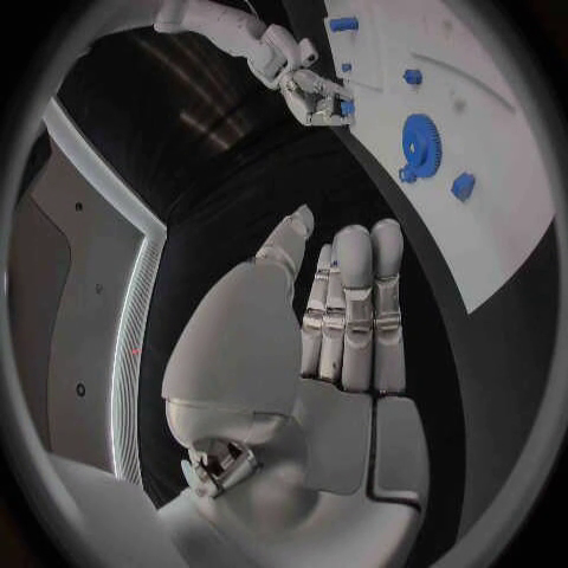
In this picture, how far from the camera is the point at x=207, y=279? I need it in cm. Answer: 86.6 centimeters
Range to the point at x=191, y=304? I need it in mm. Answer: 836 millimeters
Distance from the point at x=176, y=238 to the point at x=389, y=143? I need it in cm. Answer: 147.6 centimeters
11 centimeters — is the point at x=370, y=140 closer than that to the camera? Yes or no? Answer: no
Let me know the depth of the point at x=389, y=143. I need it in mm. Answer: 201 millimeters
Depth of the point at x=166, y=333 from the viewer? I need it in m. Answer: 0.822 meters
